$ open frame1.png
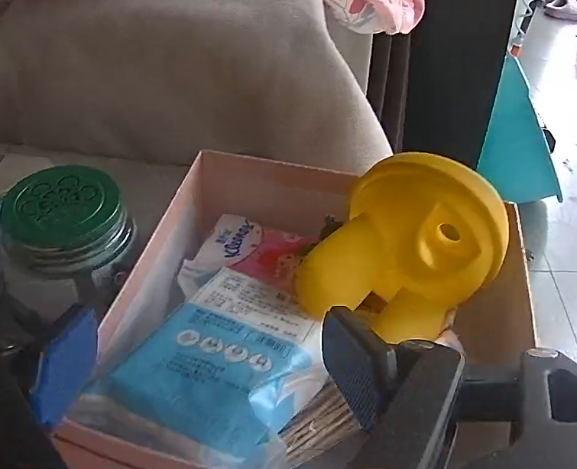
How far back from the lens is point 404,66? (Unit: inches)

Approximately 31.6 inches.

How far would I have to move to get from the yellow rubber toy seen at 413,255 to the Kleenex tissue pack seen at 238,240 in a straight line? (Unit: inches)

Approximately 4.4 inches.

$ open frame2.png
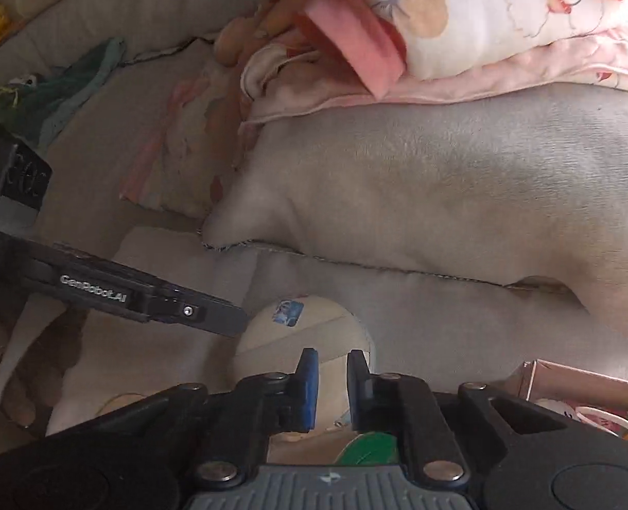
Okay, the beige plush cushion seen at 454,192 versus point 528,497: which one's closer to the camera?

Point 528,497.

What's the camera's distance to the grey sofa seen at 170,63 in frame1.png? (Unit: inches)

Approximately 14.6 inches.

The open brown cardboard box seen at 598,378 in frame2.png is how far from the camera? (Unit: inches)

Approximately 5.8 inches.

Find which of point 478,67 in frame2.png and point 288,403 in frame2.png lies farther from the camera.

Point 478,67 in frame2.png.

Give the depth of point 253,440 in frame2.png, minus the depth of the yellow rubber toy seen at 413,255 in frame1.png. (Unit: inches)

-7.8 inches.

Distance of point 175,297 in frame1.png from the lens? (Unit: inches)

Approximately 12.7 inches.

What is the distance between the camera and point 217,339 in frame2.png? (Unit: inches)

Approximately 11.6 inches.

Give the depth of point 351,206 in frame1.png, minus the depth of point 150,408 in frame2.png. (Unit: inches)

8.3 inches.

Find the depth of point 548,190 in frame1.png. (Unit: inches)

Approximately 46.0 inches.

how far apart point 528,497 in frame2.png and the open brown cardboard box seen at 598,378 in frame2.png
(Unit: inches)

Approximately 6.0 inches.

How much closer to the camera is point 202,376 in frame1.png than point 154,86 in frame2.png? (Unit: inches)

18.6 inches.

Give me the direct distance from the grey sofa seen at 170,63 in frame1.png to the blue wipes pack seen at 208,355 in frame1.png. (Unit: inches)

Approximately 9.1 inches.

